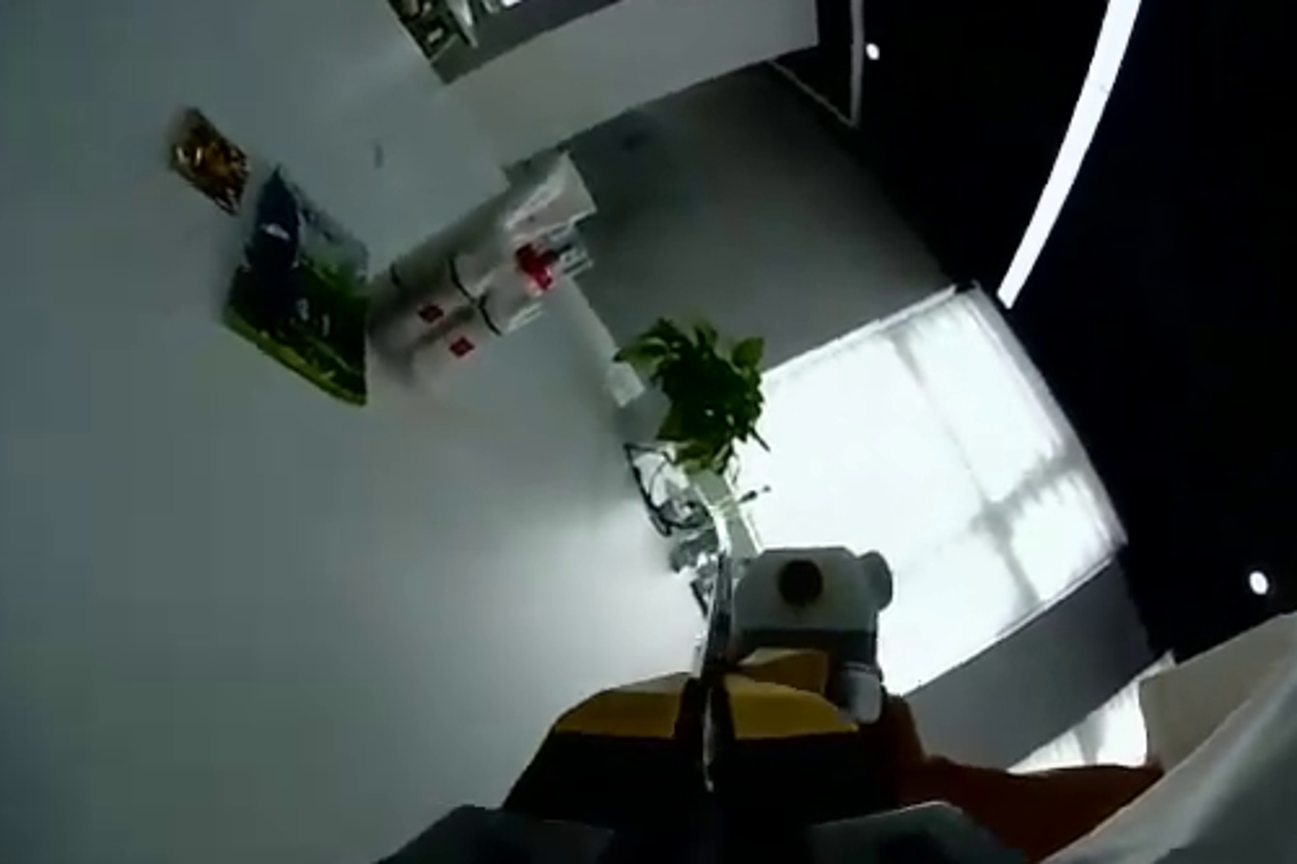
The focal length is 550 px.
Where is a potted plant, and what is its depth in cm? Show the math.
Position in the image: (709, 380)
Opposite edges: (690, 328), (690, 470)
Apparent span = 470 − 328 = 142 px
Physical span ≈ 35.1 cm
Depth = focal length × physical span ÷ apparent span = 550 × 35.1 ÷ 142 = 136.0 cm
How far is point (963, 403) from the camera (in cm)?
269.5
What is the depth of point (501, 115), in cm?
239.6
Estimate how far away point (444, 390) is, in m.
0.431
